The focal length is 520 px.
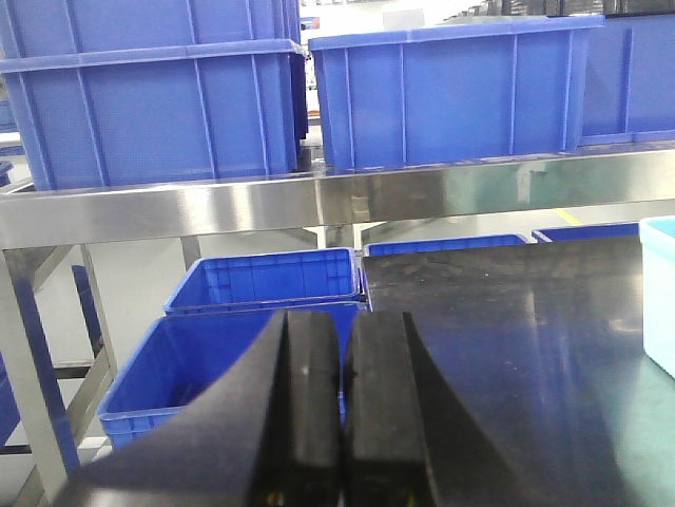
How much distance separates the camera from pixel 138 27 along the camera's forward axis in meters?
0.597

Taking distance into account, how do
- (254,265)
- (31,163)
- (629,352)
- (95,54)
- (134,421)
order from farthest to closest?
(254,265) → (134,421) → (31,163) → (95,54) → (629,352)

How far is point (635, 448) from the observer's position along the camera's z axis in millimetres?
309

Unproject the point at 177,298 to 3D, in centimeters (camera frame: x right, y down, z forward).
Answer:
(-33.6, 15.4, 117.0)

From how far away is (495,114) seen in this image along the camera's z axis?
651 millimetres

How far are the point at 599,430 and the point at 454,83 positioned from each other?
0.434m

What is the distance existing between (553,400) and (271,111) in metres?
0.435

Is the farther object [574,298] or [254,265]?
[254,265]

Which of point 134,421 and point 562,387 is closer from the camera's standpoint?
point 562,387

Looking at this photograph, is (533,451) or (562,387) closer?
(533,451)

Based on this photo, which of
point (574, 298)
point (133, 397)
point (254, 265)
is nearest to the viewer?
point (574, 298)

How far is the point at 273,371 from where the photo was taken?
0.297 ft

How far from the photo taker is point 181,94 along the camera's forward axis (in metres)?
0.621

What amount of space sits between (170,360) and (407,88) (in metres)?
0.722

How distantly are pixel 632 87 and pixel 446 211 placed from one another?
355mm

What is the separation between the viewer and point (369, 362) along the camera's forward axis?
0.096m

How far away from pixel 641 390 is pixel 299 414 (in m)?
0.356

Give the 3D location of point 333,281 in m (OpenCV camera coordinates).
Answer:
(0.016, 0.145, 1.463)

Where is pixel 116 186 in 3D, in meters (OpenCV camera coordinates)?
(-0.260, -0.053, 0.645)

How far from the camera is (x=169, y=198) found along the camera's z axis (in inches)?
24.07

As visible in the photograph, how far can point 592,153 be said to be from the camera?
62.9cm

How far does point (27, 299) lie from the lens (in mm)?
660

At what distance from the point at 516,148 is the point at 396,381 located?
2.063 ft
